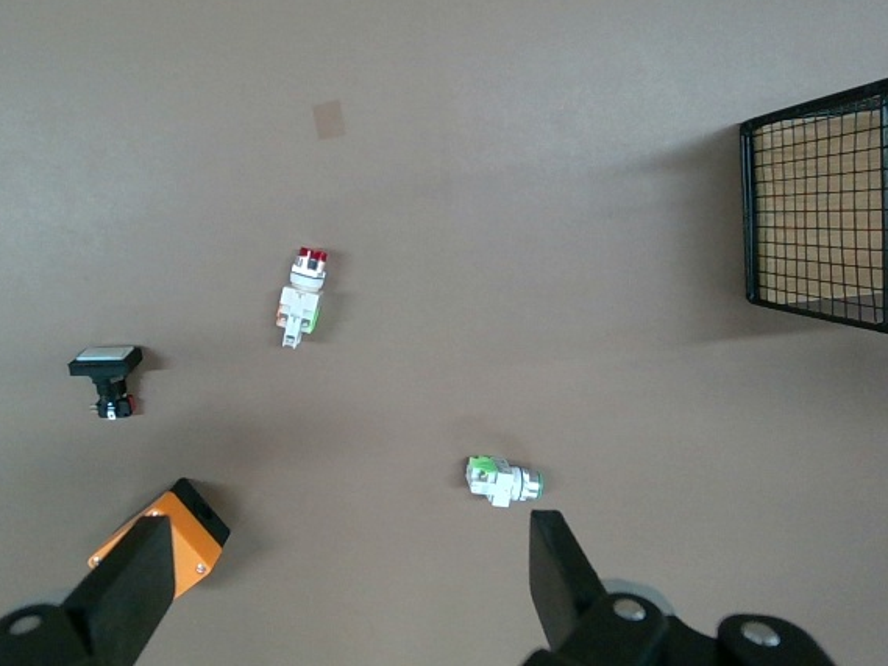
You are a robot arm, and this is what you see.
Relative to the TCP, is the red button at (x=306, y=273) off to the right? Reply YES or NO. NO
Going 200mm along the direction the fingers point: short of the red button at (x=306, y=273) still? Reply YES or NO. YES
